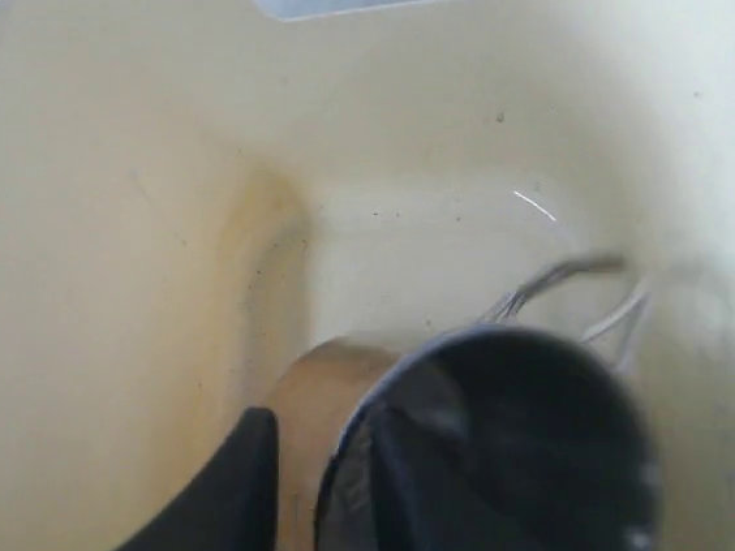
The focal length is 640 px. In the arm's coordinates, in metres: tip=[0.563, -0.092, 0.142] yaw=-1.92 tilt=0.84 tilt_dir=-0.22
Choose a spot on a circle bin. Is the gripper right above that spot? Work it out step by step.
Circle bin: pixel (177, 194)
Going straight down, the gripper lands at: (369, 529)
Offset right in the image ≈ -0.060 m
Offset up in the image ≈ 0.105 m
Image right, in the arm's axes = (cos(yaw), sin(yaw)) = (cos(-1.92), sin(-1.92)) = (-0.342, -0.940)
Image up, in the arm's axes = (-sin(yaw), cos(yaw)) = (0.940, -0.342)
Move = offset right · image right + offset up · image up = -0.060 · (-0.342, -0.940) + 0.105 · (0.940, -0.342) = (0.119, 0.020) m
Target = tip + move = (0.563, -0.092) + (0.119, 0.020) = (0.682, -0.072) m
Length of the move = √(0.119² + 0.020²) = 0.121 m
Lined up (within 0.02 m)? 0.121 ≥ 0.02, so no
